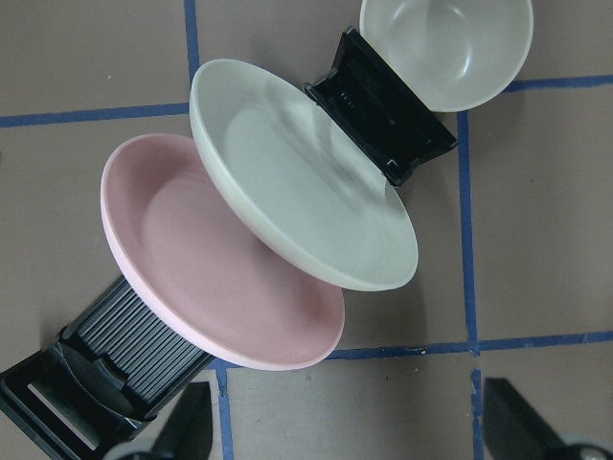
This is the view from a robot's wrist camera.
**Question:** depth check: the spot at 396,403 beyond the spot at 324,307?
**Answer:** Yep

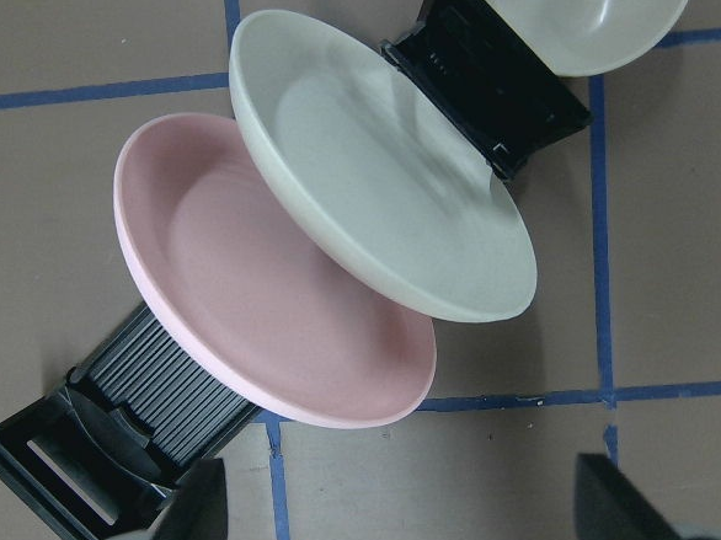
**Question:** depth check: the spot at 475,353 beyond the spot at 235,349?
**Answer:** Yep

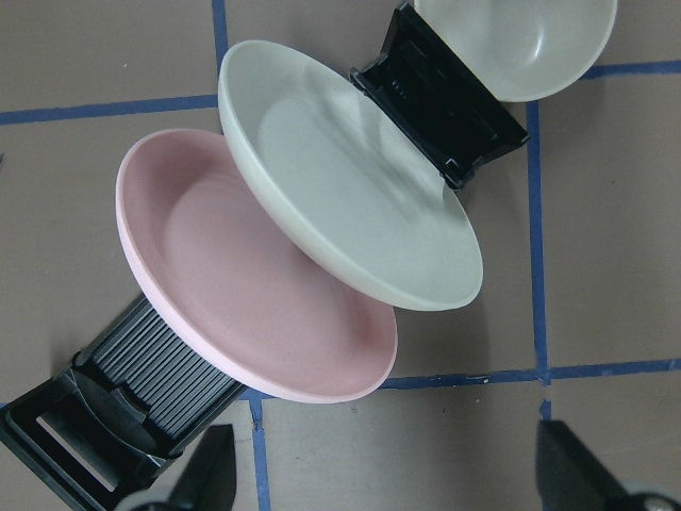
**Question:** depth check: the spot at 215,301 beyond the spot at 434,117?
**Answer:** Nope

